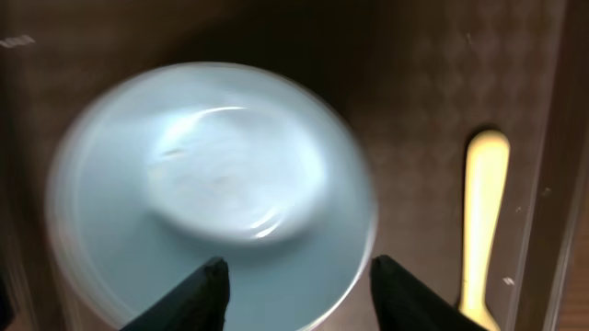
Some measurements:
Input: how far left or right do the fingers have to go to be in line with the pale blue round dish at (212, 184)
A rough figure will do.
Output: 4 cm to the left
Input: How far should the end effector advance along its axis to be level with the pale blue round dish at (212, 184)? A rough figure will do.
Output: approximately 7 cm
